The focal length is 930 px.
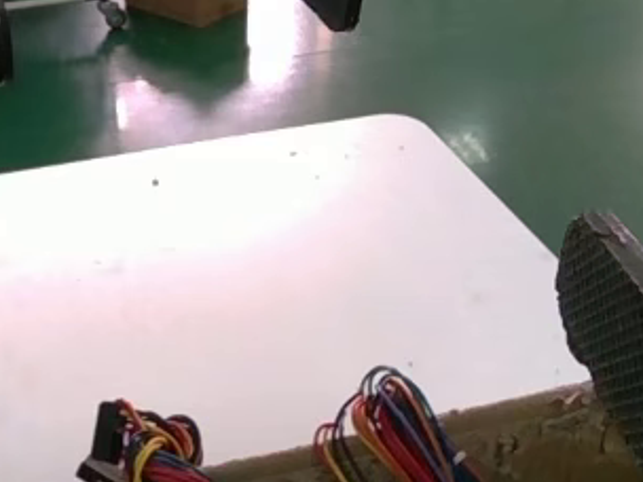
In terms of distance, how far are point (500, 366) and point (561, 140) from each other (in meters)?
1.82

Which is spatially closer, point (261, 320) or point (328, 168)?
point (261, 320)

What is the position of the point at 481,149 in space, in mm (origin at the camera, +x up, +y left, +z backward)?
(244, -409, -2488)

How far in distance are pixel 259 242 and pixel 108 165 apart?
0.746 feet

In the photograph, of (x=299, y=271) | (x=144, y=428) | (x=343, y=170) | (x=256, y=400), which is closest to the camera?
(x=144, y=428)

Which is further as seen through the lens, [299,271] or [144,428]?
[299,271]

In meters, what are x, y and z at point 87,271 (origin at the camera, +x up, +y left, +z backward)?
(-0.030, 0.232, -0.894)

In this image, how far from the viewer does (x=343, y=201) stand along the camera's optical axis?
1.02 m

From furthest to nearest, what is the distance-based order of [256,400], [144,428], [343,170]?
1. [343,170]
2. [256,400]
3. [144,428]

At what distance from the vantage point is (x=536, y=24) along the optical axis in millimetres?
3140

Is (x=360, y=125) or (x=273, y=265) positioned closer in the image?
(x=273, y=265)

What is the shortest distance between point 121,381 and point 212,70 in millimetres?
2147

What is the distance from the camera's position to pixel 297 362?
81.0 centimetres

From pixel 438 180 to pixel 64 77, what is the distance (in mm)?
1981

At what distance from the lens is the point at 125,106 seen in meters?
2.62

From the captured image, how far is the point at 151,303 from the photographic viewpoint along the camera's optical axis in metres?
0.86

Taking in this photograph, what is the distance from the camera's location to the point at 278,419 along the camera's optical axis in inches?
29.79

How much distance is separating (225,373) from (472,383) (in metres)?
0.21

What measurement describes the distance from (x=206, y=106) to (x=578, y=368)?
195.7 cm

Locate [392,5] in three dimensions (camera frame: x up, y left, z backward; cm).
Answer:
(82.6, -23.8, -324.2)

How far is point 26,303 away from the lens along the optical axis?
85.3cm

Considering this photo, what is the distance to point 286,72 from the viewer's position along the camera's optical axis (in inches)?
111.53

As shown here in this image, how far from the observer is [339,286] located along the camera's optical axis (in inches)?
35.47
